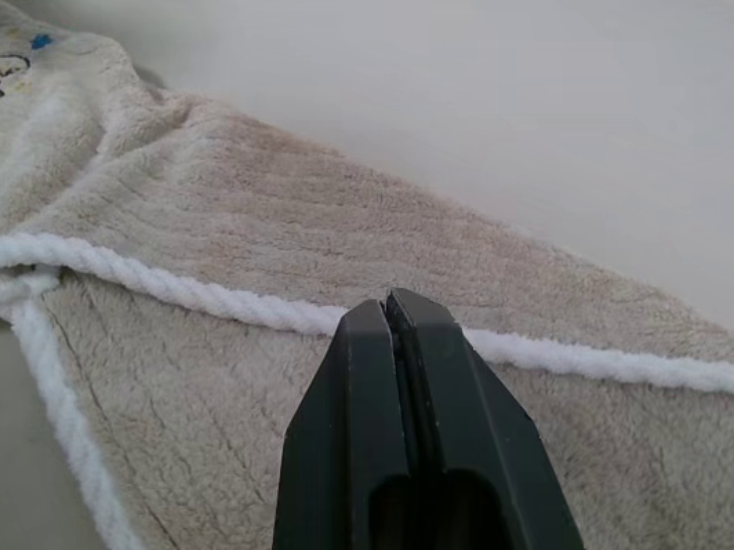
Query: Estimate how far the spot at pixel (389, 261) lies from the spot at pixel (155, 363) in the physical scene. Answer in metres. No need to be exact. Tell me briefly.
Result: Around 0.07 metres.
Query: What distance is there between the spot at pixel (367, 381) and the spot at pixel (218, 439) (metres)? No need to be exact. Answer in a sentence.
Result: That's roughly 0.07 metres.
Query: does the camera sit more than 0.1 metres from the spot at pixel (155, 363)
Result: Yes.
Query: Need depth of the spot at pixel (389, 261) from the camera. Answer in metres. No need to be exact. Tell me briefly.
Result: 0.16 metres from the camera.
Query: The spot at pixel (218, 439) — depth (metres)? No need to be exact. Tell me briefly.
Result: 0.12 metres from the camera.
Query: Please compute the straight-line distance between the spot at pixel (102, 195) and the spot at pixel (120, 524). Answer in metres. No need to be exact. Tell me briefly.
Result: ~0.11 metres
